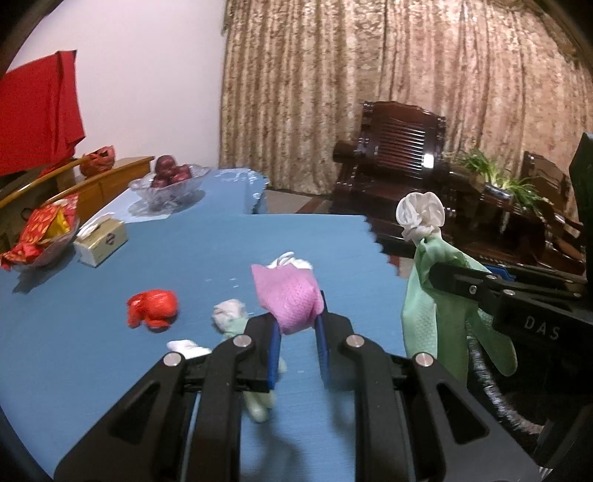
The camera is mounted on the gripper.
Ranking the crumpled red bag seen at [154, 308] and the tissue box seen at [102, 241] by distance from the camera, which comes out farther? The farther one is the tissue box.
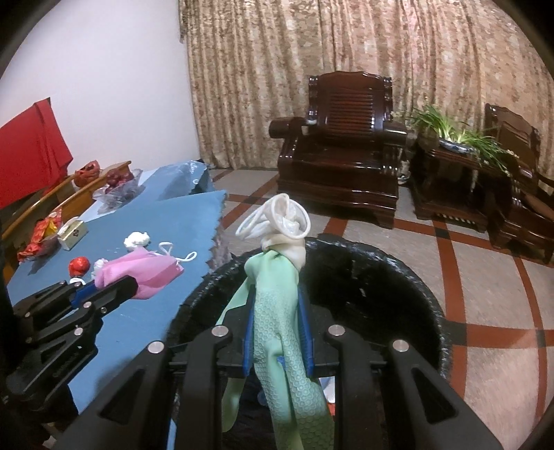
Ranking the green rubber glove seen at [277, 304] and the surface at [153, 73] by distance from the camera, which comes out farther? The farther one is the surface at [153, 73].
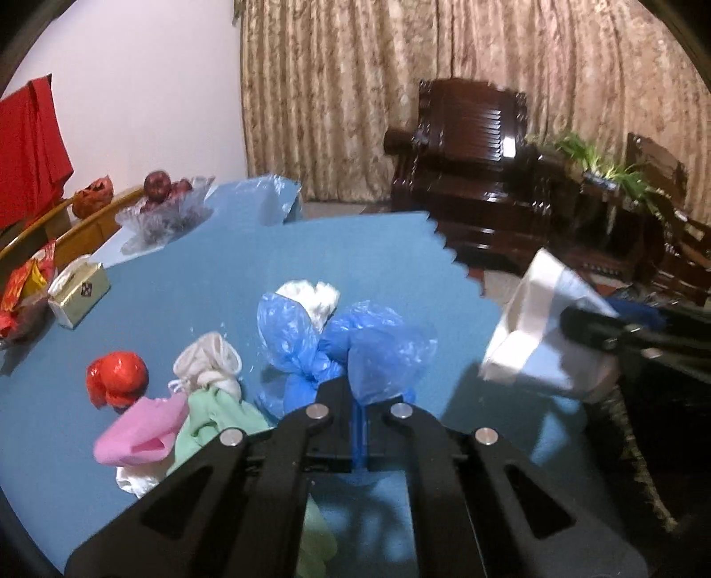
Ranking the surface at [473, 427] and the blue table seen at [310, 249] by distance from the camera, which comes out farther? The farther one is the blue table seen at [310, 249].
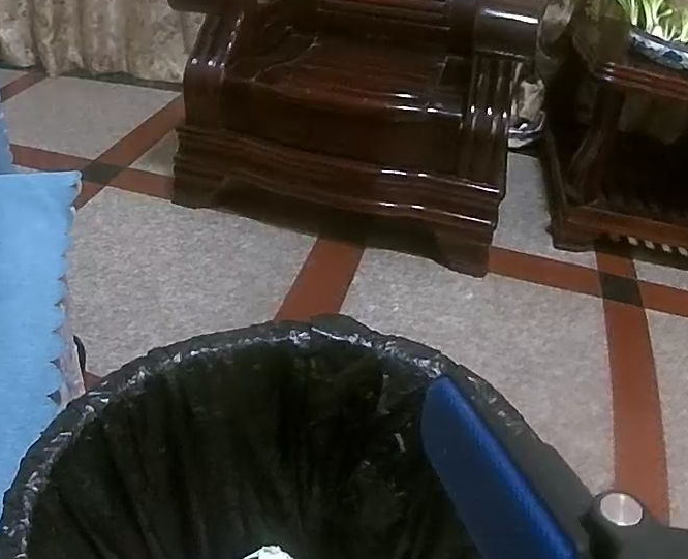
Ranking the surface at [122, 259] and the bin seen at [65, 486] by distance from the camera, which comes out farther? The farther one is the surface at [122, 259].
